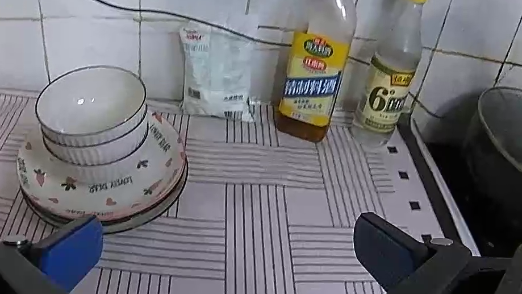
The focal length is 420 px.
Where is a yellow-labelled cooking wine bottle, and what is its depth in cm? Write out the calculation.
Position in the image: (319, 51)
Endpoints: (293, 38), (348, 53)
Size in the image = √((348 - 293)² + (53 - 38)²) = 57 px
True size ≈ 7.4 cm
Distance from the camera = focal length · true size / size in the image = 420 · 7.4 / 57 = 54.5 cm
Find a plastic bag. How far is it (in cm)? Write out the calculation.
Position in the image: (218, 59)
Endpoints: (216, 29), (216, 116)
Size in the image = 116 - 29 = 87 px
True size ≈ 12.4 cm
Distance from the camera = focal length · true size / size in the image = 420 · 12.4 / 87 = 59.9 cm
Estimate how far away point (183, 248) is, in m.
0.440
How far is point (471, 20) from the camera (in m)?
0.574
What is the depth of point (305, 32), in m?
0.528
